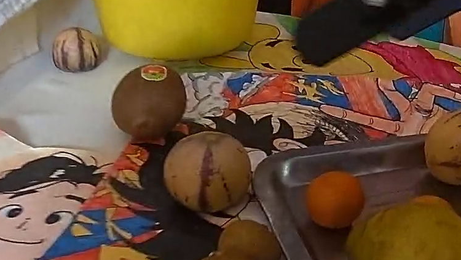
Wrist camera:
### What does the kiwi @ (147, 97) measure across? Report lengths in inches. No need to be exact. Number only.
2

### What's the range from the camera to the big yellow fruit @ (417, 259)? Report lengths in inches. No need to be exact. Number only.
6

### how far is it the kiwi @ (147, 97) to the yellow bowl @ (178, 20)
Report lengths in inches. No need to be exact. Number only.
6

### What's the distance to the yellow bowl from the camera position? Report lengths in inches. No need to be exact. Number only.
16

